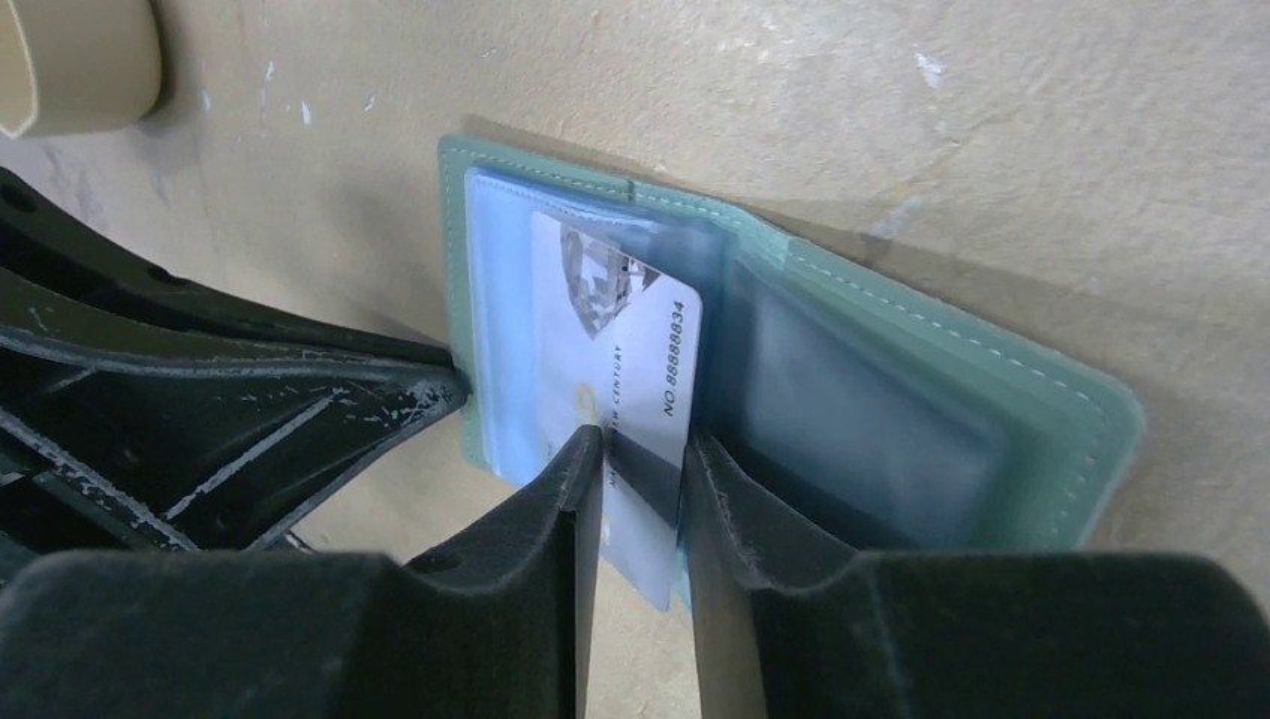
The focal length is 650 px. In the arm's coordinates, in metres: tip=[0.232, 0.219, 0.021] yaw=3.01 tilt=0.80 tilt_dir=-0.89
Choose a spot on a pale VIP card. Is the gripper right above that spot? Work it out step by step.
Pale VIP card: at (614, 310)
Spot straight below the gripper: (640, 436)
Offset right in the image ≈ -0.004 m
Offset up in the image ≈ 0.030 m
Image right, in the arm's axes = (cos(yaw), sin(yaw)) = (cos(3.01), sin(3.01)) = (-0.991, 0.131)
Image up, in the arm's axes = (-sin(yaw), cos(yaw)) = (-0.131, -0.991)
Move = offset right × image right + offset up × image up = -0.004 × (-0.991, 0.131) + 0.030 × (-0.131, -0.991) = (0.000, -0.030) m
Target = tip + move = (0.232, 0.219) + (0.000, -0.030) = (0.232, 0.189) m
Distance to move = √(0.000² + (-0.030)²) = 0.030 m
Lined up (within 0.02 m)? 0.030 ≥ 0.02, so no
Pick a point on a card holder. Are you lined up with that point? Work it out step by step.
Card holder: at (941, 438)
Spot straight below the gripper: (640, 436)
Offset right in the image ≈ 0.062 m
Offset up in the image ≈ 0.014 m
Image right, in the arm's axes = (cos(yaw), sin(yaw)) = (cos(3.01), sin(3.01)) = (-0.991, 0.131)
Image up, in the arm's axes = (-sin(yaw), cos(yaw)) = (-0.131, -0.991)
Move = offset right × image right + offset up × image up = 0.062 × (-0.991, 0.131) + 0.014 × (-0.131, -0.991) = (-0.063, -0.006) m
Target = tip + move = (0.232, 0.219) + (-0.063, -0.006) = (0.169, 0.213) m
Distance to move = √((-0.063)² + (-0.006)²) = 0.063 m
Lined up (within 0.02 m)? 0.063 ≥ 0.02, so no
